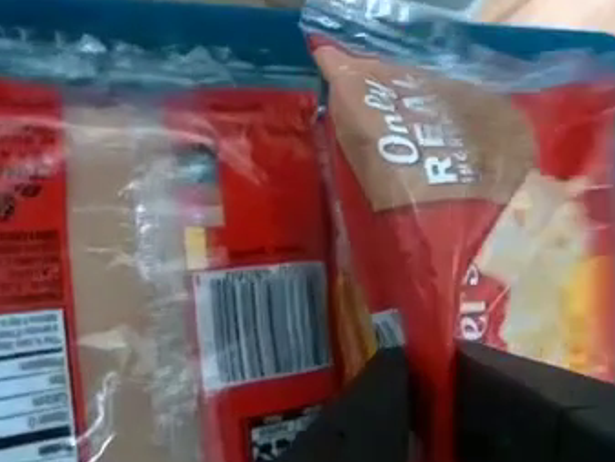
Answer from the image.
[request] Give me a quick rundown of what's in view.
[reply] Shiny, mostly red plastic food packaging with tan and clear areas fills most of the view. A barcode and some printed label panels are visible, and there's a blue surface behind along the top. Dark gripper parts show at the bottom.
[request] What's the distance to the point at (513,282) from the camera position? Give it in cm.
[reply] 12.3 centimeters
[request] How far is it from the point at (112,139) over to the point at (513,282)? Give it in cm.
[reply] 8.5 centimeters
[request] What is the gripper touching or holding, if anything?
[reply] The red bag on the right
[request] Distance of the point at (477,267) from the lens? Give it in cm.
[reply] 11.5 centimeters
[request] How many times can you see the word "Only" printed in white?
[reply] It's visible once.
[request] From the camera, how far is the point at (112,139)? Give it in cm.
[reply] 11.3 centimeters
